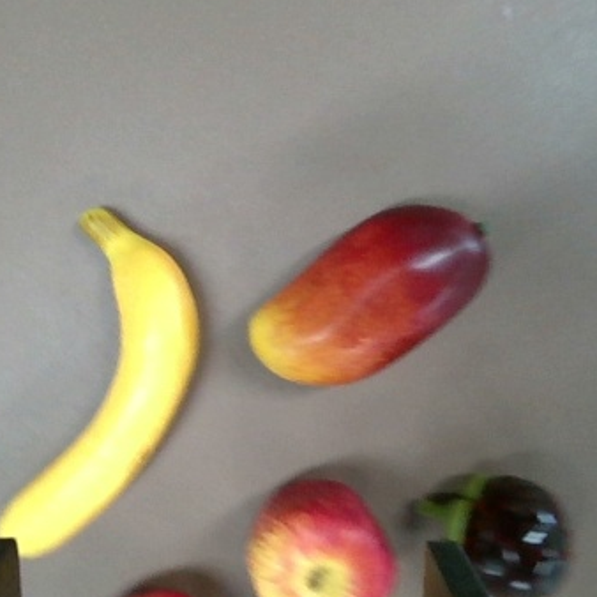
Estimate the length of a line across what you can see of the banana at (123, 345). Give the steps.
Physical size ≈ 16.2 cm
Edges: (71, 537), (152, 241)
Size in the image = √((152 − 71)² + (537 − 241)²) = 307 px
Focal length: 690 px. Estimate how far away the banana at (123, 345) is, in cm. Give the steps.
Distance = focal length × physical size / size in the image = 690 × 16.2 / 307 = 36.4 cm
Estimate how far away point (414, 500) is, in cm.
37.9
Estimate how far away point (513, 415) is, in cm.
37.1
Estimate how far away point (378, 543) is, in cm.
32.7
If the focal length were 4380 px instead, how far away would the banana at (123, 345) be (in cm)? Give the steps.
Distance = focal length × physical size / size in the image = 4380 × 16.2 / 307 = 231.1 cm
